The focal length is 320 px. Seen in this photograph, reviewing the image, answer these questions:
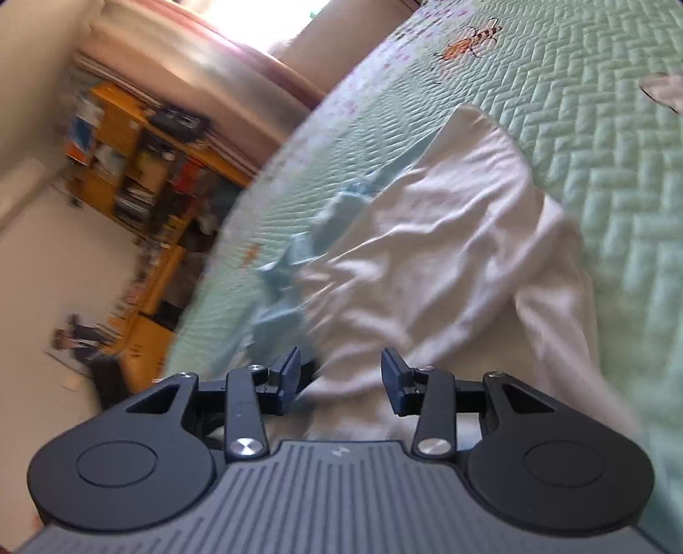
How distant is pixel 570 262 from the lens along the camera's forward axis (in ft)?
0.413

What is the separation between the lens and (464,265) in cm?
18.7

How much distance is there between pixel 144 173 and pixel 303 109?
1.246 meters

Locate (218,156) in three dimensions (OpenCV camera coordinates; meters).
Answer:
(-0.871, -0.855, 2.052)

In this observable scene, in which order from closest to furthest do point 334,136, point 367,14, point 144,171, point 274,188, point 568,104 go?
point 568,104
point 334,136
point 274,188
point 367,14
point 144,171

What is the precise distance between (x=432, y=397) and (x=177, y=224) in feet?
7.898

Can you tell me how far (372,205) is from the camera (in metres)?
0.309

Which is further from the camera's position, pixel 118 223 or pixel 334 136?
pixel 118 223

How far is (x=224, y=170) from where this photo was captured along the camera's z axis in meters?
2.047

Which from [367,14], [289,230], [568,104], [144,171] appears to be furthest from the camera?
[144,171]

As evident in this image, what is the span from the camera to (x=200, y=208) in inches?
86.34

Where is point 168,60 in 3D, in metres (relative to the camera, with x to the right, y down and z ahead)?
(-1.202, -1.505, 1.611)

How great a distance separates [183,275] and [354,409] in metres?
2.185

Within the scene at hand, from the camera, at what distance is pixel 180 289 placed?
1.995 meters

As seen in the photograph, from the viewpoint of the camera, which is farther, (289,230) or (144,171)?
(144,171)

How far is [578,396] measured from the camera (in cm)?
9.5

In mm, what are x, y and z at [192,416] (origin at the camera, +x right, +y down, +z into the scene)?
(-38, 36, 71)

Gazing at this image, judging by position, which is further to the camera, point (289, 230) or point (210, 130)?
point (210, 130)

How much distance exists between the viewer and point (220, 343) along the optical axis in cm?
54.8

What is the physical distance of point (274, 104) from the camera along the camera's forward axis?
6.345 feet

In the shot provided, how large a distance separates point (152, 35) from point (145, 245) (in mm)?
1652

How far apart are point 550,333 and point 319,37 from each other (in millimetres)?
2261

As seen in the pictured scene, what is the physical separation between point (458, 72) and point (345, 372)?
39.9cm
